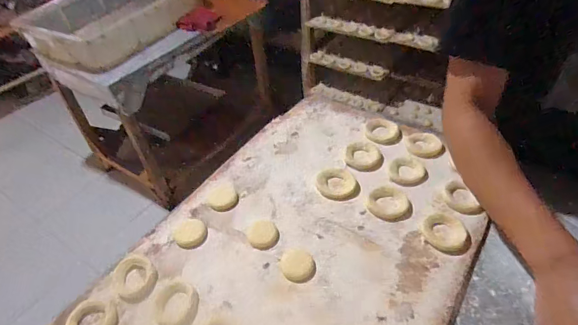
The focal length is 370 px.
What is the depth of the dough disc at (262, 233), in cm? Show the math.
Endpoints: (245, 234), (279, 234)
Physical size ≈ 5.1 cm
Size in the image = 279 - 245 = 34 px
Distance = focal length × physical size / size in the image = 370 × 5.1 / 34 = 55.5 cm
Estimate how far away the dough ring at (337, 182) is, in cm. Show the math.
Endpoints: (315, 185), (359, 185)
Physical size ≈ 7.2 cm
Size in the image = 359 - 315 = 44 px
Distance = focal length × physical size / size in the image = 370 × 7.2 / 44 = 60.5 cm
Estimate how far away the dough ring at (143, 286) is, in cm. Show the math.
Endpoints: (134, 254), (134, 303)
Physical size ≈ 6.8 cm
Size in the image = 303 - 254 = 49 px
Distance = focal length × physical size / size in the image = 370 × 6.8 / 49 = 51.3 cm
